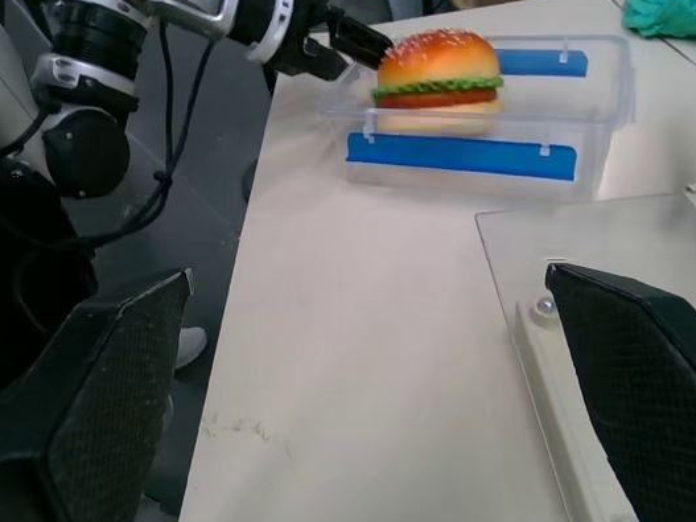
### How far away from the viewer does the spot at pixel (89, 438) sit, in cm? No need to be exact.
6

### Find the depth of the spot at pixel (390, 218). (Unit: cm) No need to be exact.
36

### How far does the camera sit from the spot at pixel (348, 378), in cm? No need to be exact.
27

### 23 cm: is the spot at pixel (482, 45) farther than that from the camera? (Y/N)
Y

